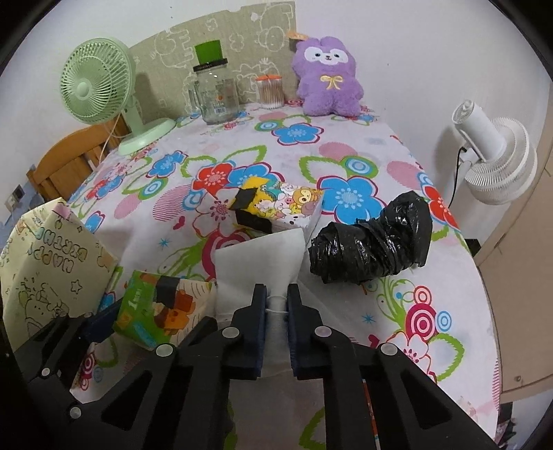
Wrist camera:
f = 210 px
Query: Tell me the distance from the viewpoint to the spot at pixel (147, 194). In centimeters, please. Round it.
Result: 26 centimeters
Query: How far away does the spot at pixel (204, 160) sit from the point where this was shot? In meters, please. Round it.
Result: 0.29 meters
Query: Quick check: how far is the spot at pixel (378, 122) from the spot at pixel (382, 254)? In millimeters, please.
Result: 334 millimeters
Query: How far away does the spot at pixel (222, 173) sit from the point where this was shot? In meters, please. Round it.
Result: 0.26 meters
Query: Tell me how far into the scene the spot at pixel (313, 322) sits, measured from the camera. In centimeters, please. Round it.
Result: 9 centimeters
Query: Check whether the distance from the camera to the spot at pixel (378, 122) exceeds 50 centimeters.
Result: No
